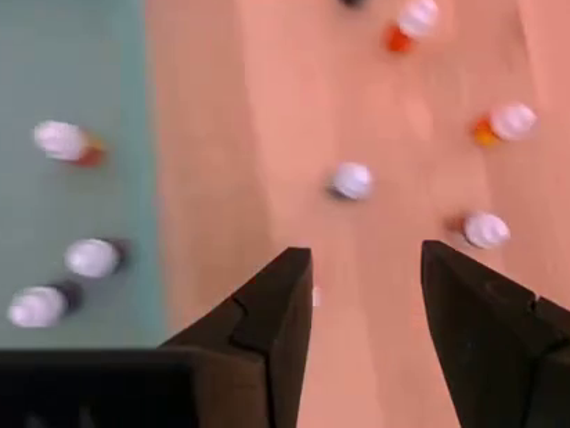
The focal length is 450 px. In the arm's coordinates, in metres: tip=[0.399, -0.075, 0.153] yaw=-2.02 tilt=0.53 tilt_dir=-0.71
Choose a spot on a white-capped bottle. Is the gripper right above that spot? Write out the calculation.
White-capped bottle: pixel (350, 180)
Where the gripper would land: (304, 253)
Gap right in the picture ~ 0.019 m
Gap up in the picture ~ 0.036 m
Picture right, in the arm's axes = (cos(yaw), sin(yaw)) = (cos(-2.02), sin(-2.02)) = (-0.434, -0.901)
Picture up, in the arm's axes = (-sin(yaw), cos(yaw)) = (0.901, -0.434)
Move = gap right * picture right + gap up * picture up = 0.019 * (-0.434, -0.901) + 0.036 * (0.901, -0.434) = (0.024, -0.033) m
Target = tip + move = (0.399, -0.075) + (0.024, -0.033) = (0.423, -0.108) m
Distance to move = sqrt(0.024**2 + (-0.033)**2) = 0.041 m
Lined up (within 0.02 m)? 0.041 >= 0.02, so no
